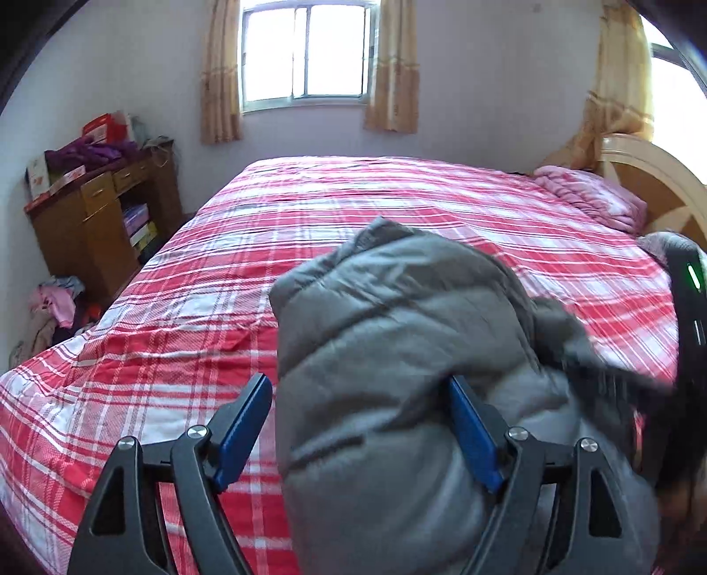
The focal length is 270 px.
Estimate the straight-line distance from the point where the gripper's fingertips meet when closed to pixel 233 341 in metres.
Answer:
0.19

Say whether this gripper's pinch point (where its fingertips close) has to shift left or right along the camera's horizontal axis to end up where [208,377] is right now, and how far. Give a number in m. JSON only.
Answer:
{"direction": "left", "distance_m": 0.144}

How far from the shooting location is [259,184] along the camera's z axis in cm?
79.0

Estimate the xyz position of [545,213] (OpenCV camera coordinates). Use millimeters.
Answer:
(644, -311, 724)

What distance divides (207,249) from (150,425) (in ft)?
1.14

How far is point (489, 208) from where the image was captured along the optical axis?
676 mm

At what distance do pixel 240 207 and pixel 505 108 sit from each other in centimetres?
250.8

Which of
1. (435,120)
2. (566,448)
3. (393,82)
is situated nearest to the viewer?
(566,448)

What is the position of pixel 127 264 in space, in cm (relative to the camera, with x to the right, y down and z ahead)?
(-137.2, -24.2, 118.6)

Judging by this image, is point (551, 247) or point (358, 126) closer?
point (551, 247)

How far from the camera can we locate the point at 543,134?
1.47 meters

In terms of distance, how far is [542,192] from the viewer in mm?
1014

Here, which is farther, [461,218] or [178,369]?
[461,218]

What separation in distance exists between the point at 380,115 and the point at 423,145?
45.8cm

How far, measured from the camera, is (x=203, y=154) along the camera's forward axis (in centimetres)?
171.7

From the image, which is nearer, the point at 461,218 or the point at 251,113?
the point at 461,218

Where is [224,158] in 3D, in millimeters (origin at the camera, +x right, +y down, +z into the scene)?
(-1080, -1193, 1790)

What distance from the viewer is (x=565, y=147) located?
118.0 centimetres

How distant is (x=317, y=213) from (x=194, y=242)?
10.58 inches

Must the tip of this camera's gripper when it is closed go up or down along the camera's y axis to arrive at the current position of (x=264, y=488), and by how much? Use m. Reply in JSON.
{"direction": "down", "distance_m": 0.100}

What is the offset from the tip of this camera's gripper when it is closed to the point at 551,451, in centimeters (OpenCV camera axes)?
(6.7, 1.6, -6.5)

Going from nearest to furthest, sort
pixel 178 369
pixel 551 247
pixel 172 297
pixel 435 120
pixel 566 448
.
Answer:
pixel 566 448 < pixel 178 369 < pixel 172 297 < pixel 551 247 < pixel 435 120

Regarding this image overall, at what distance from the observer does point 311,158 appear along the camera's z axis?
1.16 metres

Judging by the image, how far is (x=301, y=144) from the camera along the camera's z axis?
6.113 ft

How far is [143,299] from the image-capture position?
0.32m

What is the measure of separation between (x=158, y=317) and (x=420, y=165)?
1.22 meters

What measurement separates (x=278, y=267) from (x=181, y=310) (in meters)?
0.15
